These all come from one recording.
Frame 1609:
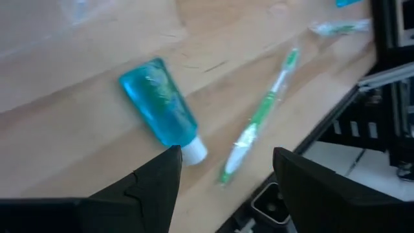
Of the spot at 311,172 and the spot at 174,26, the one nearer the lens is the spot at 311,172.
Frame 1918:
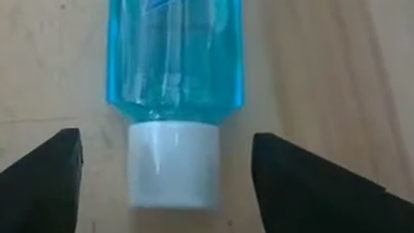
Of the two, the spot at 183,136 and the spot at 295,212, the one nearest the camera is the spot at 295,212.
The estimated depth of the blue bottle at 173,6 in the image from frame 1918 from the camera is 11.7 centimeters.
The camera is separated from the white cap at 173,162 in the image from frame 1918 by 11.6 centimeters.
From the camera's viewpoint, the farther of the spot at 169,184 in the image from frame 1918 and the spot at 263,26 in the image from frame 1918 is the spot at 263,26 in the image from frame 1918.
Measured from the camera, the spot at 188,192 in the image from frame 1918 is 11.6 centimeters away.
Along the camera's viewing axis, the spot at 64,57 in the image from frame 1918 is 13.0 centimeters out.
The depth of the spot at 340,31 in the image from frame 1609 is 32.8 centimeters.
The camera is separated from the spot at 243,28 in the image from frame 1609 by 22.4 centimeters.
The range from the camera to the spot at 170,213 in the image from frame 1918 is 12.8 centimeters.
